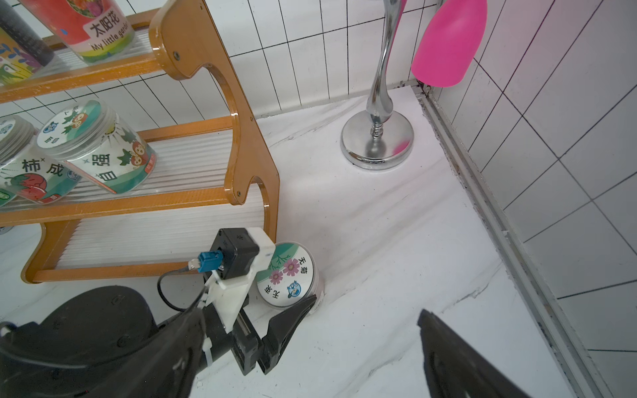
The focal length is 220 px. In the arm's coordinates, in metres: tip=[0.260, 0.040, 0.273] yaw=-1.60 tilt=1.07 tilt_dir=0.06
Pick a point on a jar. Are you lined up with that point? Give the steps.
Jar: pixel (87, 137)
Going straight down, the gripper lands at: (339, 350)
Gap right in the image ≈ -0.257 m
Gap up in the image ≈ 0.179 m
Image right, in the arm's axes = (cos(yaw), sin(yaw)) = (cos(-1.60), sin(-1.60)) = (-0.029, -1.000)
Image up, in the arm's axes = (-sin(yaw), cos(yaw)) = (1.000, -0.029)
Move = gap right * image right + gap up * image up = -0.257 * (-0.029, -1.000) + 0.179 * (1.000, -0.029) = (0.186, 0.252) m
Target = tip + move = (0.260, 0.040) + (0.186, 0.252) = (0.446, 0.292) m
Length of the move = sqrt(0.186^2 + 0.252^2) = 0.313 m
Lined up (within 0.02 m)? 0.313 >= 0.02, so no
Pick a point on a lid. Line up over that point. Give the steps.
Lid: pixel (284, 284)
Going straight down, the gripper lands at: (339, 350)
Gap right in the image ≈ -0.061 m
Gap up in the image ≈ 0.063 m
Image right, in the arm's axes = (cos(yaw), sin(yaw)) = (cos(-1.60), sin(-1.60)) = (-0.029, -1.000)
Image up, in the arm's axes = (-sin(yaw), cos(yaw)) = (1.000, -0.029)
Move = gap right * image right + gap up * image up = -0.061 * (-0.029, -1.000) + 0.063 * (1.000, -0.029) = (0.065, 0.059) m
Target = tip + move = (0.260, 0.040) + (0.065, 0.059) = (0.325, 0.099) m
Length of the move = sqrt(0.065^2 + 0.059^2) = 0.088 m
Lined up to begin with (within 0.02 m)? 0.088 >= 0.02, so no
